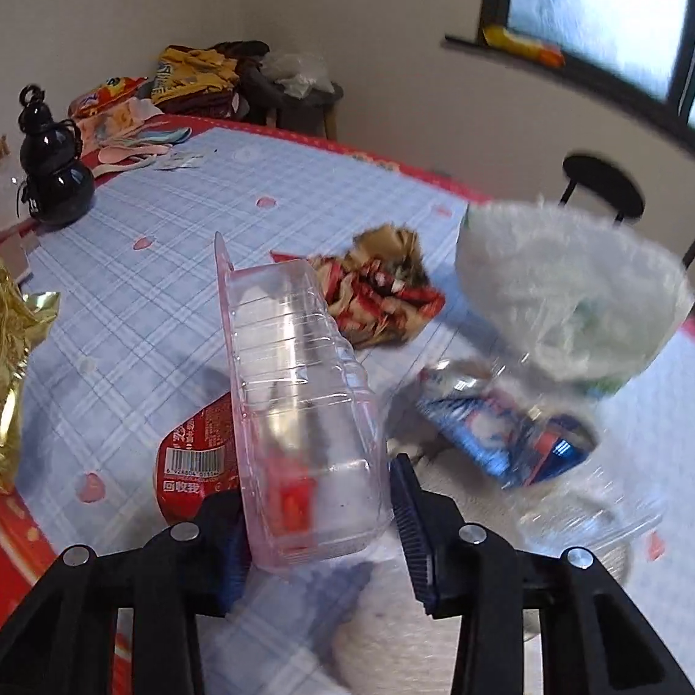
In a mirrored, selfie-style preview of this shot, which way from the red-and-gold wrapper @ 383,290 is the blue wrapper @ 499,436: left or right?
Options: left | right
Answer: left
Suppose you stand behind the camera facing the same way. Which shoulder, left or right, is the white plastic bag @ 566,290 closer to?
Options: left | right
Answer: right
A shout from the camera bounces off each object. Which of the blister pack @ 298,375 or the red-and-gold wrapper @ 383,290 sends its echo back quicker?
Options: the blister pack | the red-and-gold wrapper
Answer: the blister pack
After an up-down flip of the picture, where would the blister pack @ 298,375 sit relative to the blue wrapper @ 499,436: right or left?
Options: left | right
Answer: left
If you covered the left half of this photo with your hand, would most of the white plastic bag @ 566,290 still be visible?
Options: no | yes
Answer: yes
